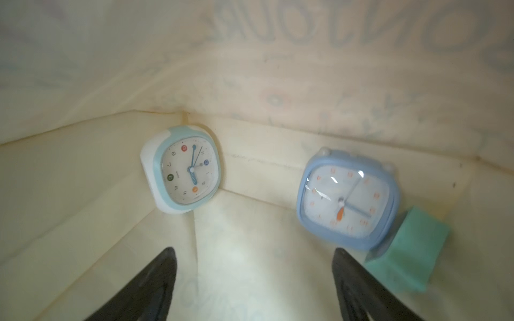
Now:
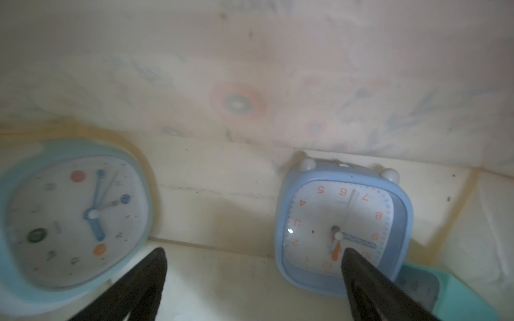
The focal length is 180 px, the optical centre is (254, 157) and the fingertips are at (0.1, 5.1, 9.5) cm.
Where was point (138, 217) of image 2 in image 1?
[213, 174]
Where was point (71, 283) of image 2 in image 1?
[184, 203]
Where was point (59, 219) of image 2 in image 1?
[178, 170]
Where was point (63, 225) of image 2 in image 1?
[179, 174]
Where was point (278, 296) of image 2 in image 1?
[297, 237]
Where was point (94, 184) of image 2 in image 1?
[191, 152]
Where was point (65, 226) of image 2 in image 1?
[180, 174]
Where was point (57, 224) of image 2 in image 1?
[177, 173]
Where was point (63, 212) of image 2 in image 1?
[179, 167]
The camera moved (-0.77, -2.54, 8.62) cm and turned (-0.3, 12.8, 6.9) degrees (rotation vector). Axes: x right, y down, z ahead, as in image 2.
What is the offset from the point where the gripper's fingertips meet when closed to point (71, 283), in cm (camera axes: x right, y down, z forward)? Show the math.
In image 1: (184, 203)
Lens distortion: small
Without the rotation = (184, 203) rotated by (0.3, -12.8, -6.9) degrees = (140, 219)
Shift in x = 140 - 71 = 69 px
Pixels from centre = 140 - 254 = -114 px
Depth = (focal length * move right - pixels from centre * move ahead) / shift = (180 * (-0.77) - (-114) * 8.62) / 69 = (-138.6 - (-982.68)) / 69 = 844.08 / 69 = 12.2 cm
Right of the camera ~ -12.5 cm
Down from the camera ~ 8.0 cm
From the fingertips = (right, down, depth) - fingertips = (-12.5, 8.0, 12.2) - (0.1, 5.1, 9.5) = (-12.6, 2.9, 2.7) cm
Between the fingers? no
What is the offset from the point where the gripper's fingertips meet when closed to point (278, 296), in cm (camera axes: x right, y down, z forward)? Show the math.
In image 1: (297, 237)
Lens distortion: small
Without the rotation = (297, 237) rotated by (0.3, -12.8, -6.9) degrees = (265, 230)
Shift in y = 230 - 296 = -66 px
Pixels from centre = 230 - 157 = 73 px
Depth = (focal length * move down - pixels from centre * move ahead) / shift = (180 * (-2.54) - 73 * 8.62) / (-66) = (-457.2 - 629.26) / (-66) = -1086.46 / (-66) = 16.5 cm
Right of the camera ~ 2.2 cm
Down from the camera ~ 11.9 cm
From the fingertips = (right, down, depth) - fingertips = (2.2, 11.9, 16.5) - (0.1, 5.1, 9.5) = (2.1, 6.8, 7.0) cm
Between the fingers? no
